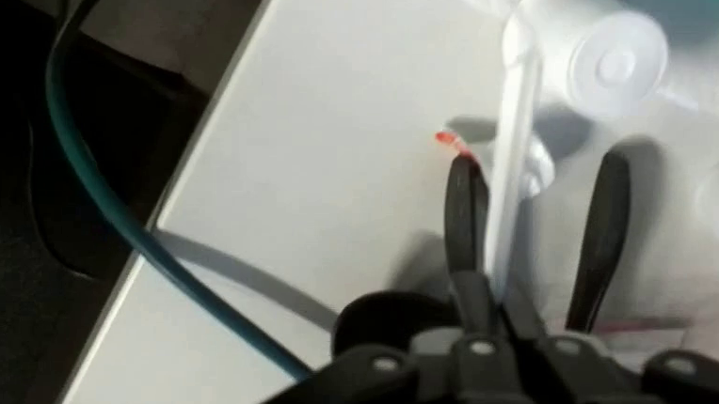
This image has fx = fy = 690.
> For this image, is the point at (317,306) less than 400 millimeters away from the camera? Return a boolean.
True
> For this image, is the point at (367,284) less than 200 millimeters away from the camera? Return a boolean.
False
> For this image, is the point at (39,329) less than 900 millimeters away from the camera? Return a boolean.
False
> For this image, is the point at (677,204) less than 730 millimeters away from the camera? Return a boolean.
True
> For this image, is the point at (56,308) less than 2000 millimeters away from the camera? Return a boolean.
True
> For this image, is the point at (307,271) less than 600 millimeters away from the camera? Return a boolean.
True
